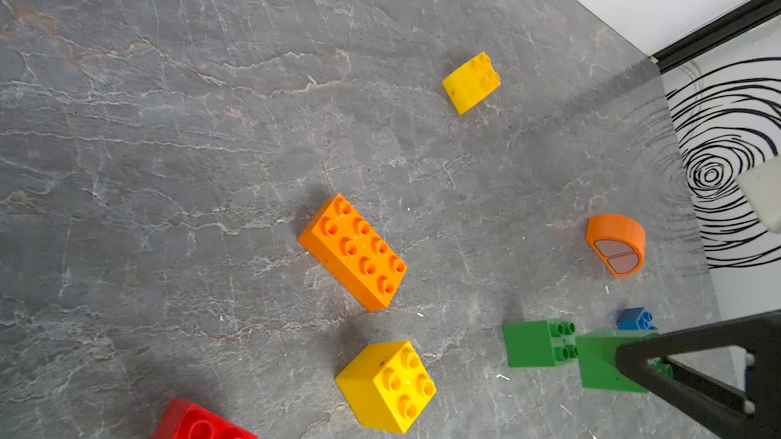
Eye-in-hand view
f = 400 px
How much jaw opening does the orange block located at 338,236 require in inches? 1.4 inches
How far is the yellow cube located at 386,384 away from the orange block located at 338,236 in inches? 3.1 inches
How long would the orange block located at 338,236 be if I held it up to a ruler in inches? 2.5 inches
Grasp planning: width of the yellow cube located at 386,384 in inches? 1.8 inches
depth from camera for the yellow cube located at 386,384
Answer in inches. 7.9 inches
